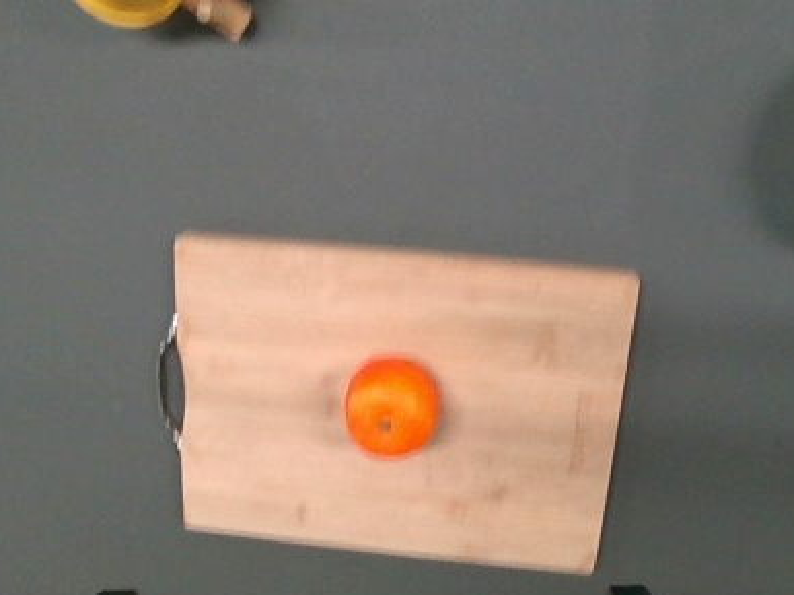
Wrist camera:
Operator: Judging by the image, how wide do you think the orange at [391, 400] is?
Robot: About 6.5 cm
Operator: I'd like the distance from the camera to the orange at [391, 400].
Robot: About 53.6 cm
